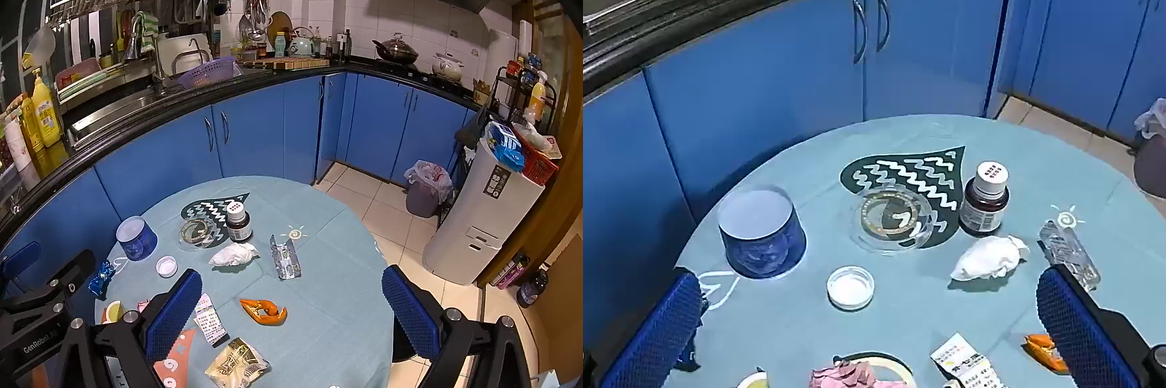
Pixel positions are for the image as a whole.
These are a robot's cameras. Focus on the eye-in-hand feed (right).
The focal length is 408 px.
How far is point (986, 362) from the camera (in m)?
0.275
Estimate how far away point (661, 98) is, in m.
0.395
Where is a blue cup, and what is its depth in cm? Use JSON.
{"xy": [762, 232], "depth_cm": 33.2}
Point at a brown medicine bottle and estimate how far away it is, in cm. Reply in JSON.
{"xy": [986, 199], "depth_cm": 37.0}
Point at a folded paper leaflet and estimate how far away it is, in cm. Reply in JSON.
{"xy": [977, 381], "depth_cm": 26.3}
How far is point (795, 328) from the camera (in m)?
0.318
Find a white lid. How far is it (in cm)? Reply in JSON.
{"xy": [850, 287], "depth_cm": 34.7}
